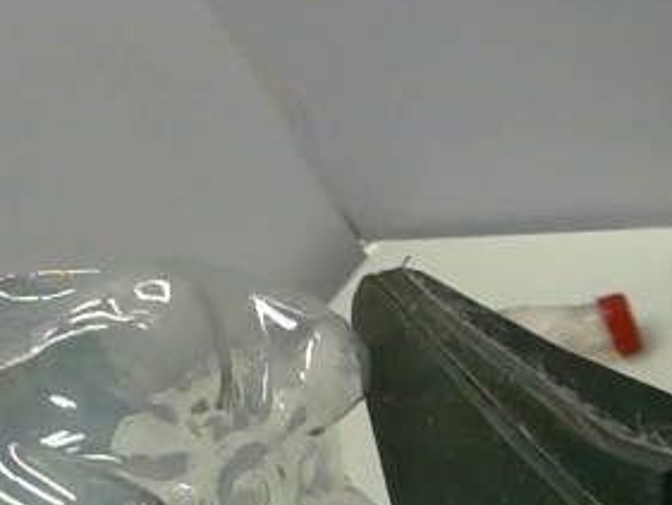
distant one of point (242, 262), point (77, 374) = Point (242, 262).
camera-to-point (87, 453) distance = 132 mm.
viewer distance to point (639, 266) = 872 mm.
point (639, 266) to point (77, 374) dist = 782 mm.
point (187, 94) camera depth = 1003 mm.
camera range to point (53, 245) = 897 mm.
